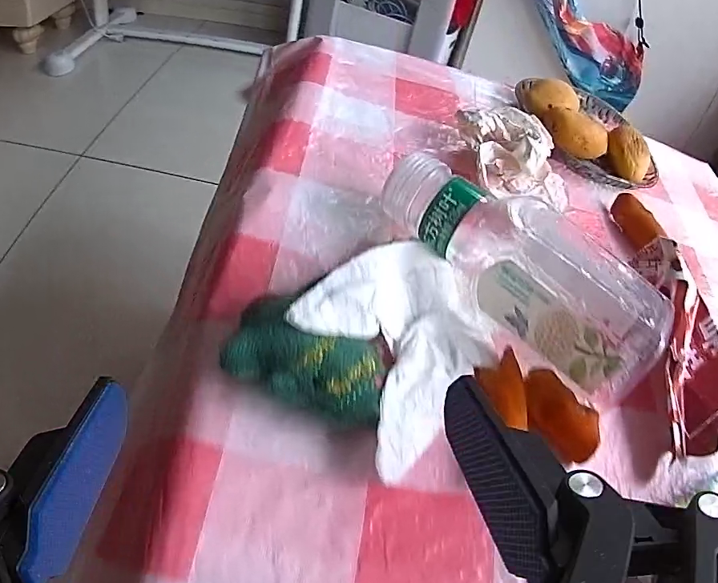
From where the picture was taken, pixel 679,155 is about 45.6 cm away.
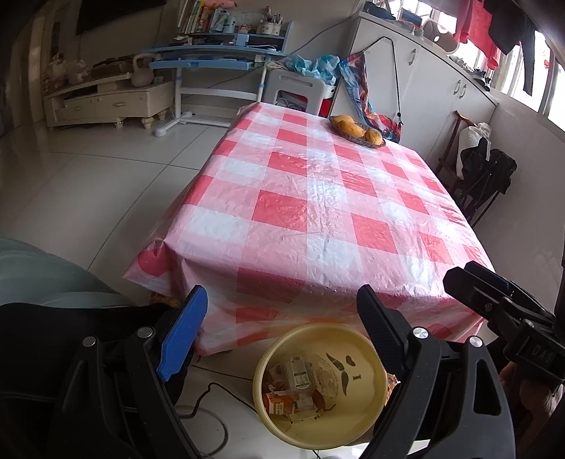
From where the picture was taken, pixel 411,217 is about 29.2 cm away.
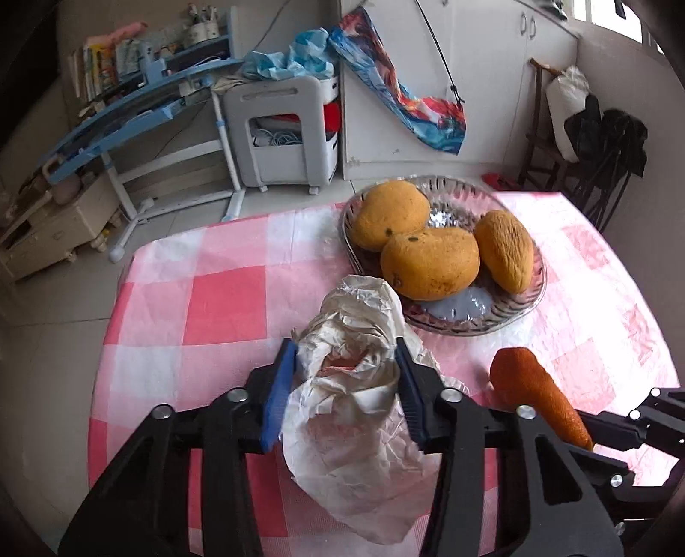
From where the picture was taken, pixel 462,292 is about 15.0 cm away.
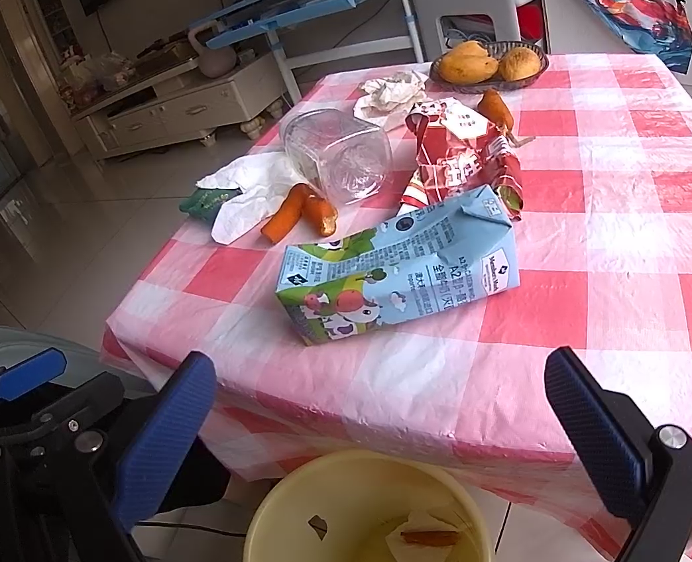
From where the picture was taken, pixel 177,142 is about 199.6 cm away.
